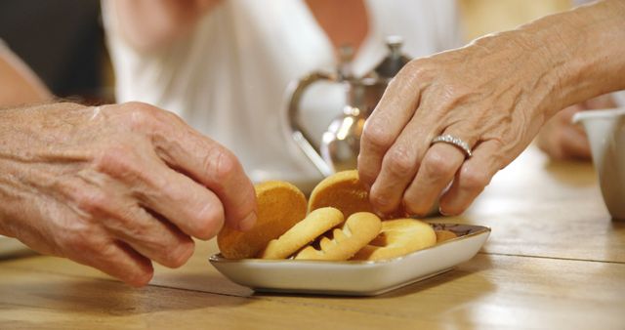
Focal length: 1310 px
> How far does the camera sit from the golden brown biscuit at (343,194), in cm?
76.6 cm
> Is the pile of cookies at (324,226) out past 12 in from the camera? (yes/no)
yes
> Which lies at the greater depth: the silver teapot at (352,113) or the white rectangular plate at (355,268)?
the silver teapot
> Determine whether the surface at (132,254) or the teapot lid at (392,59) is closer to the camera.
the surface at (132,254)
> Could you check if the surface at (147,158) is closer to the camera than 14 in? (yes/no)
no
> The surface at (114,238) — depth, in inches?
27.4 in
